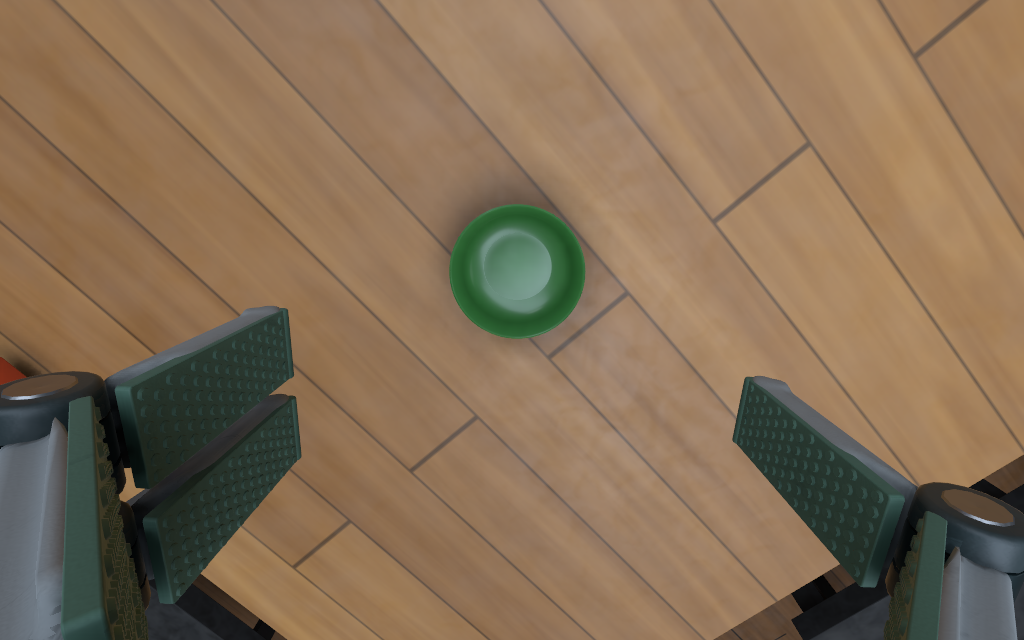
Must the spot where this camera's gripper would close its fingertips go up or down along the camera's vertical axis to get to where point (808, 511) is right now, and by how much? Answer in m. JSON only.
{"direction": "down", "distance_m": 0.025}

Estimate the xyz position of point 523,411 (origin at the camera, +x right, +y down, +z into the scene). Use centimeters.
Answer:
(1.1, 8.6, 43.9)

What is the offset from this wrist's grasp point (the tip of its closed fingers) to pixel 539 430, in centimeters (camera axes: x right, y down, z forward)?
(2.5, 7.6, 27.0)

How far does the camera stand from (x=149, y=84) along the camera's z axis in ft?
1.202

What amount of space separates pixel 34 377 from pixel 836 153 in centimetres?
47.0

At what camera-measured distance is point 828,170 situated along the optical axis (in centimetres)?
37.1

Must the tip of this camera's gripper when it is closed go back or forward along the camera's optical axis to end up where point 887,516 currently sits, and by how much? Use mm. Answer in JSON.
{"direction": "back", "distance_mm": 68}

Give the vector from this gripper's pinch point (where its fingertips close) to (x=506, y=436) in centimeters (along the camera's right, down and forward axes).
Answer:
(-0.7, 8.3, 27.3)

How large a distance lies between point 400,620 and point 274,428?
462 millimetres

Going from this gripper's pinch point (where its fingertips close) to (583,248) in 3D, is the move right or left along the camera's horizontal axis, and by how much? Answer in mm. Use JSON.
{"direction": "right", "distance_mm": 59}

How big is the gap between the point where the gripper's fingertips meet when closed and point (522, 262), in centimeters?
23.1

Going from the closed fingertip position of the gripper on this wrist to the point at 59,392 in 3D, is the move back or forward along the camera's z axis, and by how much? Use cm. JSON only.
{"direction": "back", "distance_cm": 7.8}

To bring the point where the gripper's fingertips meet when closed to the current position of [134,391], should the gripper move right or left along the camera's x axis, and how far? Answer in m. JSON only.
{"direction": "left", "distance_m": 0.084}

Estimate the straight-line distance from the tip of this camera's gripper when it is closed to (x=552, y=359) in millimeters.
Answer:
252

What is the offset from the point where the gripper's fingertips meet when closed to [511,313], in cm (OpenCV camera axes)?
(-0.2, -3.4, 22.5)

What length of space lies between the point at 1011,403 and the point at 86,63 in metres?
0.834

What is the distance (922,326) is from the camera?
40.5cm

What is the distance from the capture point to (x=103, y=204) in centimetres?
39.4

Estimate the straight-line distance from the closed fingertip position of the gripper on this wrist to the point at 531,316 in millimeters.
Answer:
225

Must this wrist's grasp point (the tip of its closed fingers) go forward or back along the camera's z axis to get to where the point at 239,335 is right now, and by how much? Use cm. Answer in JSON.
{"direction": "back", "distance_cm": 3.5}
